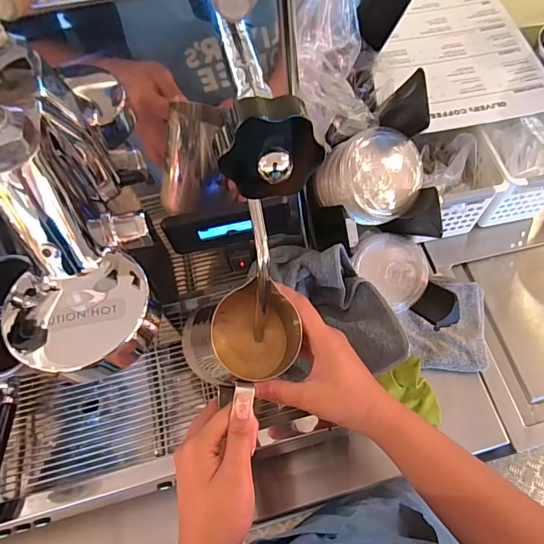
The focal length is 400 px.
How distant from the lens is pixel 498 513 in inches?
10.52

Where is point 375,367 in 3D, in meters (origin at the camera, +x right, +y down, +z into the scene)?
(0.103, 0.095, 0.377)

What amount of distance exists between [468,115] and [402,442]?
502 mm

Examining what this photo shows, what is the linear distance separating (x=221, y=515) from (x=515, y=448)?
42.3 centimetres

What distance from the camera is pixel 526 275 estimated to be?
0.881 meters

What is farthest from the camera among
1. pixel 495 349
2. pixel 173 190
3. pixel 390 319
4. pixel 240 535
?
pixel 495 349

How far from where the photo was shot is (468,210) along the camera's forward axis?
60.3cm

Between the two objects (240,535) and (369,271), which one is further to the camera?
(369,271)

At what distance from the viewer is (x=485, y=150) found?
0.598 m

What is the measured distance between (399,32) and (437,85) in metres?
0.126

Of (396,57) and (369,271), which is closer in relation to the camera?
(369,271)

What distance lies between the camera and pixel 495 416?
505mm

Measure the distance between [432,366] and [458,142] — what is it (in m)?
0.343

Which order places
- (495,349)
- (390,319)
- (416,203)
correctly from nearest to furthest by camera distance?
1. (390,319)
2. (416,203)
3. (495,349)

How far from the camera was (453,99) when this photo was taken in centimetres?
60.2

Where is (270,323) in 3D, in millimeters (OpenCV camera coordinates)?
(1, 52, 388)

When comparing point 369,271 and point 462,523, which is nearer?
point 462,523

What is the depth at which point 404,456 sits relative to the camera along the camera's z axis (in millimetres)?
299

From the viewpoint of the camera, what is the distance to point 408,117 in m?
0.415

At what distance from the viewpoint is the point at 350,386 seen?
1.042ft

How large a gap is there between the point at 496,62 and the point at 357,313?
49.7 centimetres

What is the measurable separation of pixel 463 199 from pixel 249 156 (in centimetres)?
44.7

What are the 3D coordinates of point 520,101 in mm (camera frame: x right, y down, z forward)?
(370, -248, 589)
